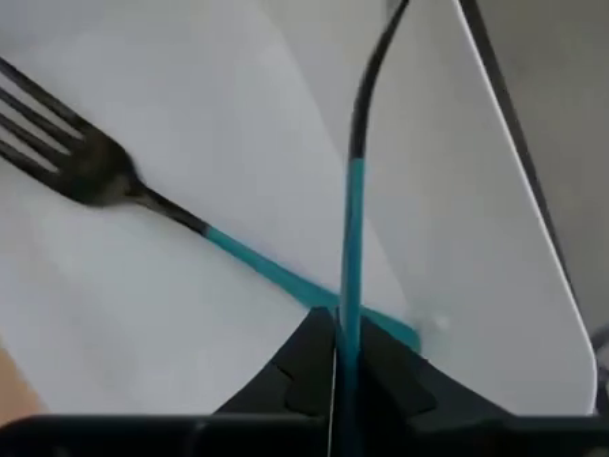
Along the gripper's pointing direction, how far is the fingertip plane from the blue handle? 0.068 m
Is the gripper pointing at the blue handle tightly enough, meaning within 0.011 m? No
